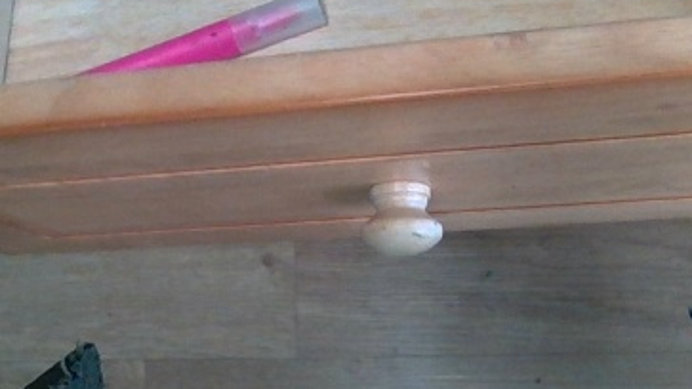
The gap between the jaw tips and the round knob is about 12 cm.
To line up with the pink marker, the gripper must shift left.
